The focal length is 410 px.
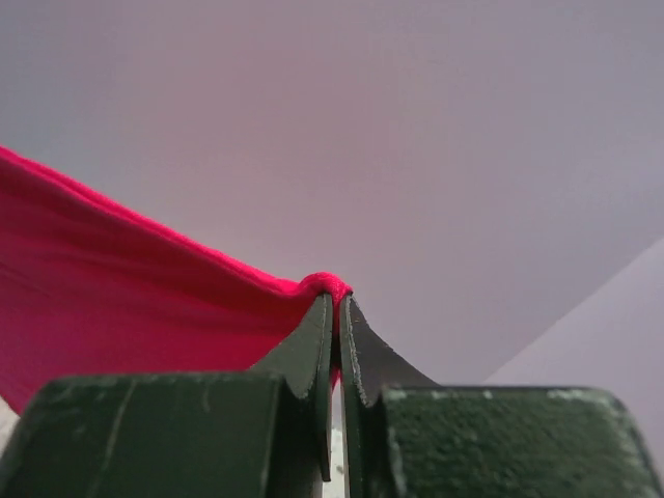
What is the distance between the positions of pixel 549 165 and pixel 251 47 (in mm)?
465

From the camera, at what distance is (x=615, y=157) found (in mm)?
541

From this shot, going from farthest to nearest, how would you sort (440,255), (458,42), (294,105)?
(440,255)
(294,105)
(458,42)

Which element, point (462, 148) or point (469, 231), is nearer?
point (462, 148)

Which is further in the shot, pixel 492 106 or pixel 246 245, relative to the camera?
pixel 246 245

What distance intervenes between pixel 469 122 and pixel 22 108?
81.3 cm

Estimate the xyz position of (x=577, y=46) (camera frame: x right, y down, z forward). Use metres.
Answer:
(0.292, -0.258, 0.497)

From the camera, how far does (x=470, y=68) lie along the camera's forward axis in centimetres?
54.1

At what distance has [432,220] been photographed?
650 millimetres

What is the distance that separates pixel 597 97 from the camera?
51.6cm

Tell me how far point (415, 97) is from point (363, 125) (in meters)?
0.085

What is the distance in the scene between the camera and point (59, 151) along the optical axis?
2.584 ft

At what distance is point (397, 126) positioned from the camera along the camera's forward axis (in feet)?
1.966

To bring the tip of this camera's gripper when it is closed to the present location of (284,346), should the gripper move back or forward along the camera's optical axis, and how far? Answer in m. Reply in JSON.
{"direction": "back", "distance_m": 0.054}

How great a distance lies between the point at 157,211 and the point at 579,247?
0.739 m

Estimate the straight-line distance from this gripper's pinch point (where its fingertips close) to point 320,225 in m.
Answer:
0.563

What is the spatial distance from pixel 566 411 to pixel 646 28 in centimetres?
62.1

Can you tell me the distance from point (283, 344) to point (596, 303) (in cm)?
66.9

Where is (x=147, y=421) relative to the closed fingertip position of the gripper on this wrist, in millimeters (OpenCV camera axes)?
(-14, -5, -118)

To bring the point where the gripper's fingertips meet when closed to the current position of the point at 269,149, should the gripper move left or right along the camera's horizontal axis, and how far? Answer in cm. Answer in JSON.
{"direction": "left", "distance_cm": 11.5}

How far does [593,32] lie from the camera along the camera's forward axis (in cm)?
48.7

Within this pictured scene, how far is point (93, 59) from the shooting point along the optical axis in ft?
2.232

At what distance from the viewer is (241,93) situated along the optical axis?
2.100 feet

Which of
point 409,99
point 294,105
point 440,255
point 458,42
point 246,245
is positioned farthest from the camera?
point 246,245

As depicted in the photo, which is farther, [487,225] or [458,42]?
[487,225]

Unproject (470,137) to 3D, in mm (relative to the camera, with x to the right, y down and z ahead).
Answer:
(185, -168, 579)

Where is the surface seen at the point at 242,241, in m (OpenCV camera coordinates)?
(-0.184, -0.027, 0.765)
